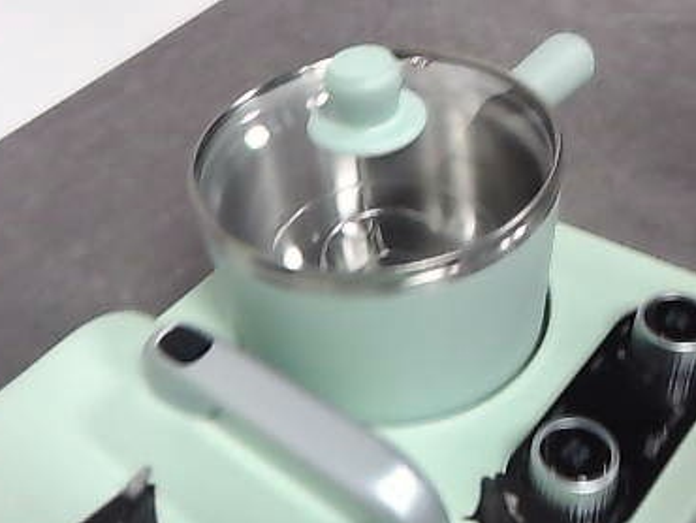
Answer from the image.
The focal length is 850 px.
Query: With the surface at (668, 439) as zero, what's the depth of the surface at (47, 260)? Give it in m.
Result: Roughly 0.222 metres
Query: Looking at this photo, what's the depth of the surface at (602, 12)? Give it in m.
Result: Roughly 0.714 metres
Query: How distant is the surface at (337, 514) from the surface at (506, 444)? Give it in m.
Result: Roughly 0.085 metres
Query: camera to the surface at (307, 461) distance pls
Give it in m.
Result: Roughly 0.289 metres
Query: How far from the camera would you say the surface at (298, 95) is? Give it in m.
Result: Roughly 0.393 metres
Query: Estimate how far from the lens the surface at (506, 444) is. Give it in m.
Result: Roughly 0.355 metres
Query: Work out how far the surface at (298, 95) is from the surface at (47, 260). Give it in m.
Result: Roughly 0.262 metres
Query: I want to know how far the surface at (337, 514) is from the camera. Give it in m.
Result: Roughly 0.310 metres
